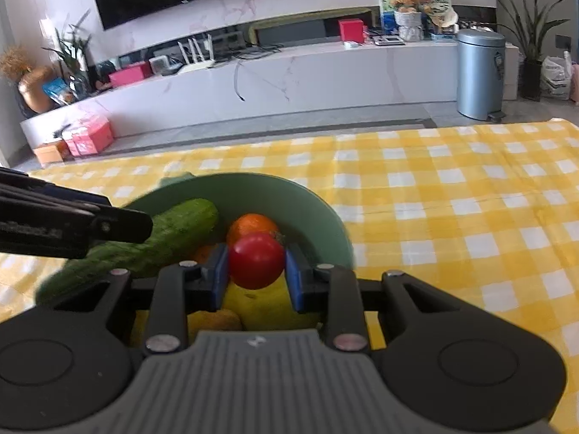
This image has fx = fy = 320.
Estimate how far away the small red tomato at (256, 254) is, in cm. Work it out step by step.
Actual span ≈ 2.6 cm
Edge pixels: (256, 232), (256, 289)
Span in pixels = 289 - 232 = 57 px
Depth = focal length · actual span / span in pixels = 320 · 2.6 / 57 = 14.6 cm
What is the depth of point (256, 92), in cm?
160.8
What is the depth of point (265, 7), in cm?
159.5
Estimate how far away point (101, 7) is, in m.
1.631
